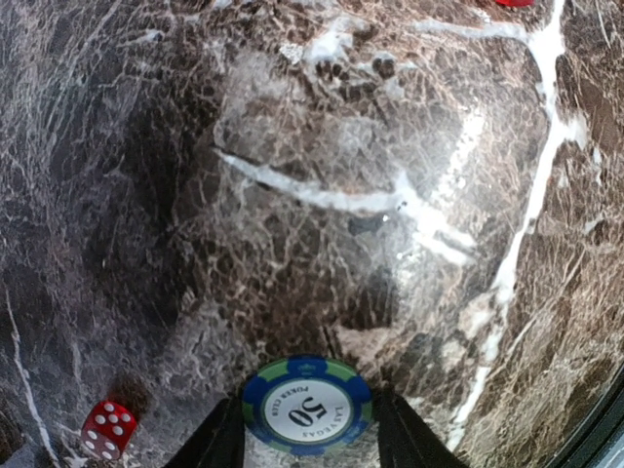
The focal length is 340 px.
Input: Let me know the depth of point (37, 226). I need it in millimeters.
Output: 83 mm
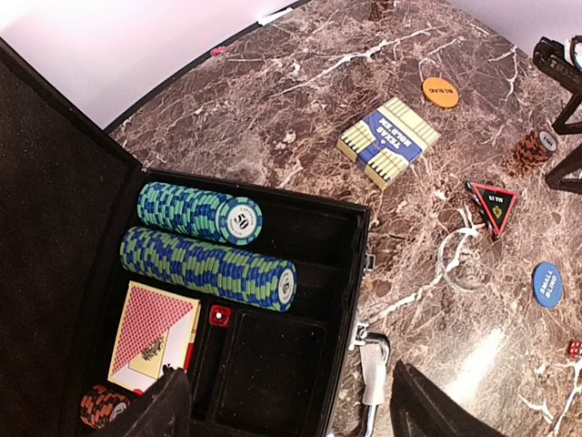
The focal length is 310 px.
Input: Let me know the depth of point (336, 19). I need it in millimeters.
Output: 390 mm
